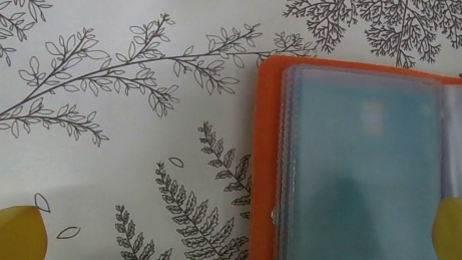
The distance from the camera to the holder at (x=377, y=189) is 12 centimeters.
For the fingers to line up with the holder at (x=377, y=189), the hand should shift 5 centimeters to the right.
